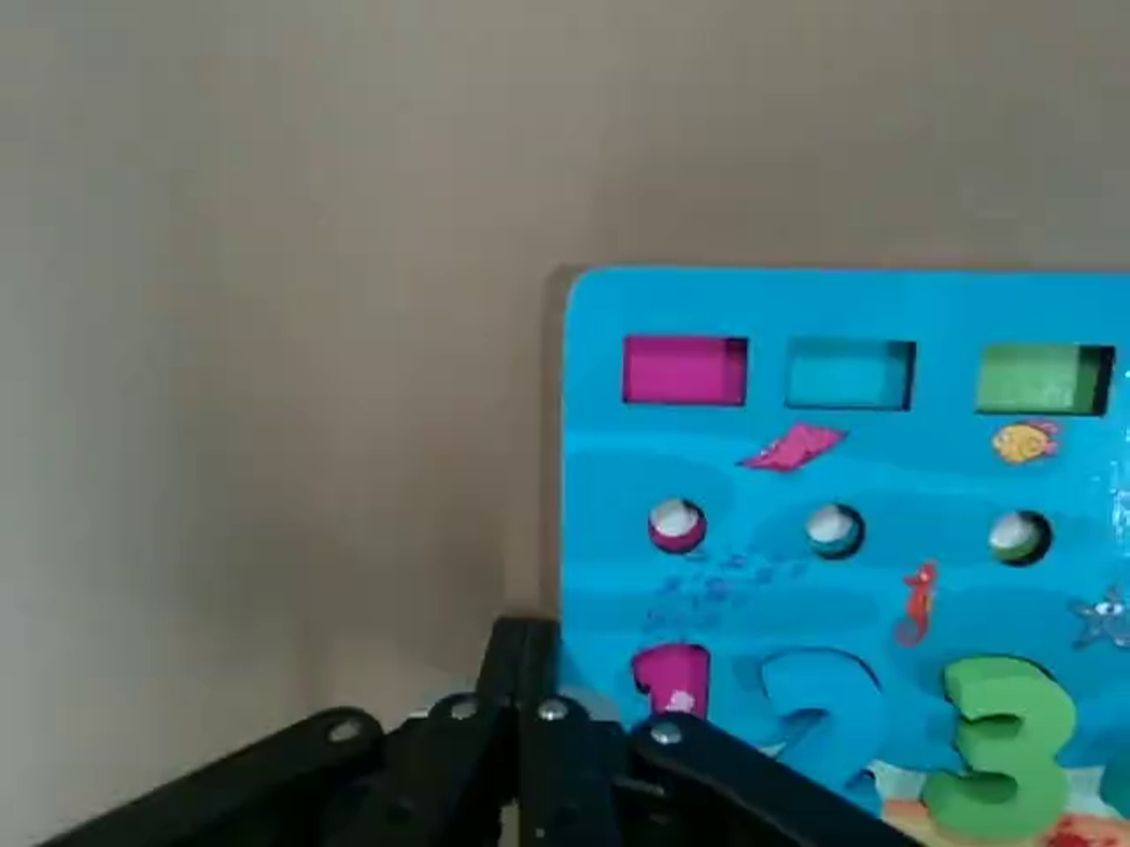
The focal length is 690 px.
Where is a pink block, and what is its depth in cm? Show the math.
Position in the image: (668, 369)
Edge pixels: (623, 369), (745, 372)
Apparent size = √((745 − 623)² + (372 − 369)²) = 122 px
Physical size ≈ 2.4 cm
Depth = focal length × physical size ÷ apparent size = 690 × 2.4 ÷ 122 = 13.6 cm
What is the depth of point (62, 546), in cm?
16.2
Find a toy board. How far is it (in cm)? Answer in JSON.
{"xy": [844, 484], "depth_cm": 13.6}
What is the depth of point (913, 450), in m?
0.134
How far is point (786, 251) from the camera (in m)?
0.137
